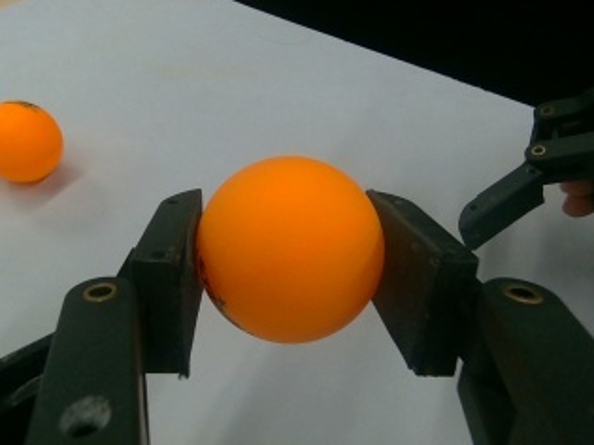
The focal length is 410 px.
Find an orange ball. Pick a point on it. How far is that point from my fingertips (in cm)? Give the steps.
Where the fingertips would meet: pixel (277, 226), depth ≈ 11.2 cm
Orange ball: pixel (17, 131), depth ≈ 19.3 cm
Forward = object depth − fingertip depth = 19.3 − 11.2 = 8.1 cm
Right of the fingertips ≈ -11.6 cm
Down from the fingertips ≈ -4.4 cm
Distance = √(forward² + right² + down²) = √(8.1² + (-11.6)² + (-4.4)²) = 14.8 cm
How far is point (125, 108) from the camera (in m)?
0.267
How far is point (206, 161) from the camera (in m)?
0.245
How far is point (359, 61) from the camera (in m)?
0.345
